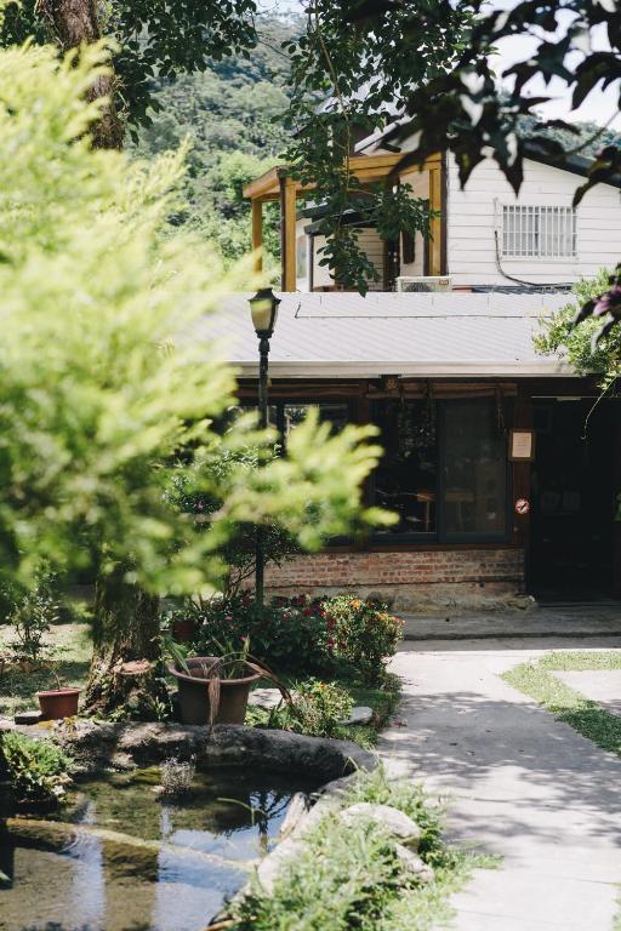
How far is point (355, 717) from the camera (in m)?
8.961
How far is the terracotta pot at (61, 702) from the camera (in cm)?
868.8
